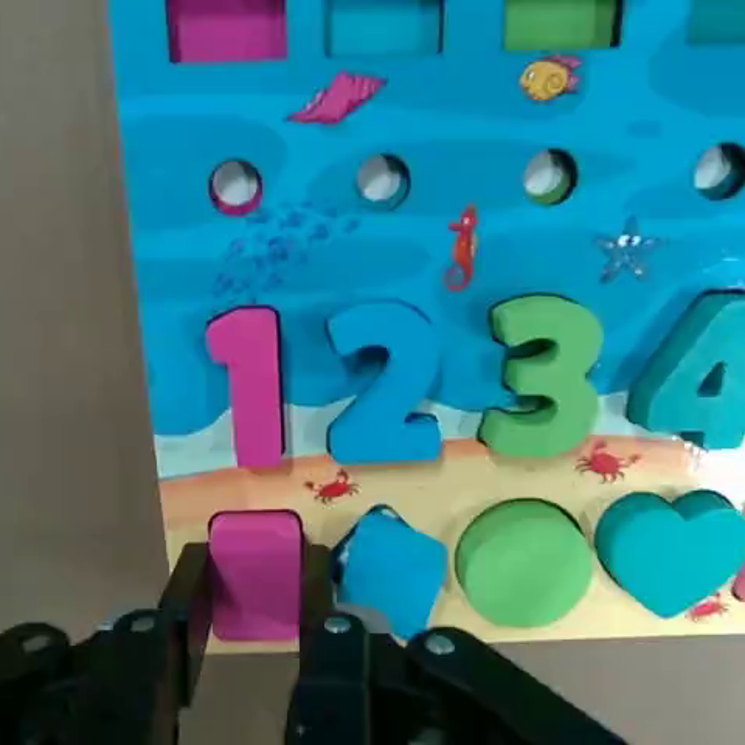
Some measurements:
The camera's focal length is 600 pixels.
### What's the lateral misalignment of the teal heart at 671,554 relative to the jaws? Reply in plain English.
The left/right gap between the gripper fingers and the teal heart at 671,554 measures 9.6 centimetres right.

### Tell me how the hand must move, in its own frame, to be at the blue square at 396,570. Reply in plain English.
The TCP reaches the blue square at 396,570 after a tool-frame translation of 3.3 centimetres right, 1.0 centimetres up and 1.7 centimetres back.

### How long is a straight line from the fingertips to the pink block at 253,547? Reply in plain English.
Distance from the claw tips to the pink block at 253,547 is estimated at 2.2 centimetres.

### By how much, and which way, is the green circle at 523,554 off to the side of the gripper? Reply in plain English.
Laterally, the green circle at 523,554 lies away from the gripper tips by 6.2 centimetres right.

